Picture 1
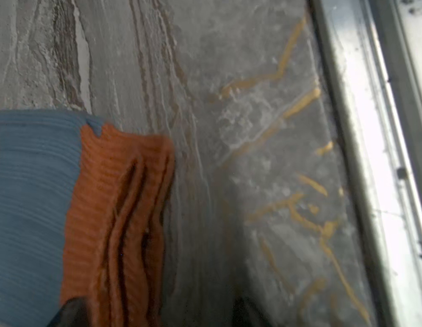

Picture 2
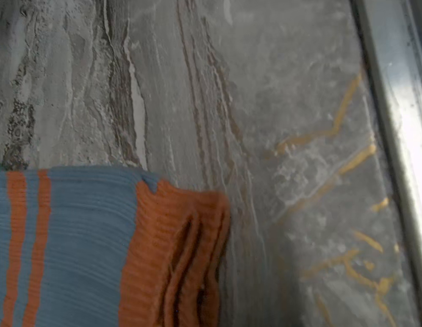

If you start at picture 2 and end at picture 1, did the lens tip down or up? Down
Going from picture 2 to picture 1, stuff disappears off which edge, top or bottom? Top
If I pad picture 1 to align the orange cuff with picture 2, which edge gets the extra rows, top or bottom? Top
